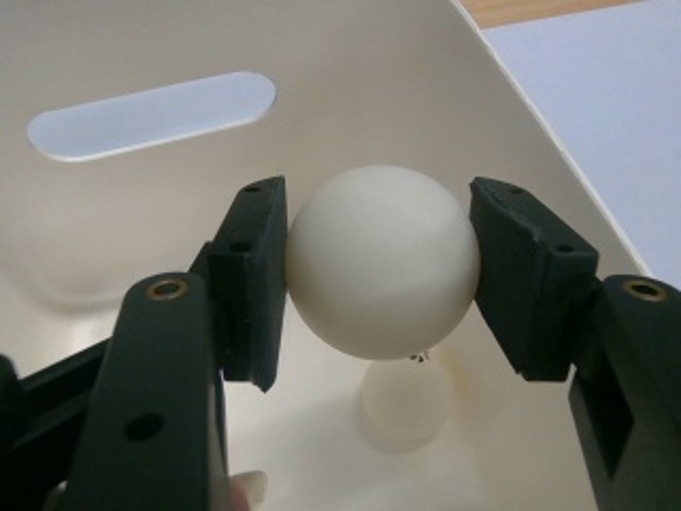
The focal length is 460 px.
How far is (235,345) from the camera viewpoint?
0.09 m

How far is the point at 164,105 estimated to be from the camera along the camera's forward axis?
0.947ft

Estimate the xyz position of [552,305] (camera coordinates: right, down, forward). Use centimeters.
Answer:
(3.8, 0.9, 8.3)

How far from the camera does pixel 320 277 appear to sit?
10.1 cm

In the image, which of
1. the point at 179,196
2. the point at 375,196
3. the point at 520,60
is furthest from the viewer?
the point at 520,60

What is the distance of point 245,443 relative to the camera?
0.21 m

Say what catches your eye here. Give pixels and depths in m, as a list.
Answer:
- white bin [537,128]: 0.111 m
- cream ball [384,260]: 0.098 m

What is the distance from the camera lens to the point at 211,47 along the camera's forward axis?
0.14 meters

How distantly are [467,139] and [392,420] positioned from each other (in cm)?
13.9

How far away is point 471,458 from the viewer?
212 mm

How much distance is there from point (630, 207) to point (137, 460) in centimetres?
30.9

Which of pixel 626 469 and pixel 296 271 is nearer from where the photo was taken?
pixel 626 469

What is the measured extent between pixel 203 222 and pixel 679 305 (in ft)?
0.61

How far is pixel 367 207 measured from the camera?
0.10m

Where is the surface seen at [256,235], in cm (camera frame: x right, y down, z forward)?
(-1.6, -0.4, 8.8)

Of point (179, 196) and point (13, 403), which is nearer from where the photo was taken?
point (13, 403)

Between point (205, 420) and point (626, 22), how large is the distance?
17.05 inches

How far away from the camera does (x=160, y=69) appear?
0.15 metres
